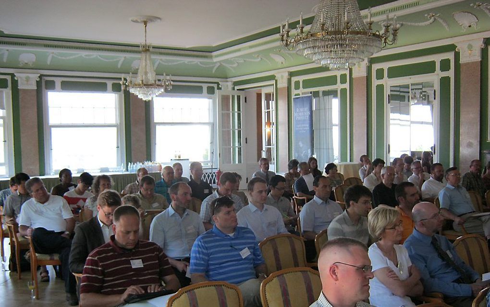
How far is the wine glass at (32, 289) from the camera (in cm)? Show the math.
Edges: (31, 280), (35, 299)
True size ≈ 20.3 cm
Size in pixels = √((35 − 31)² + (299 − 280)²) = 19 px
Focal length ≈ 450 px
Depth = focal length × true size / size in pixels = 450 × 20.3 / 19 = 480.8 cm
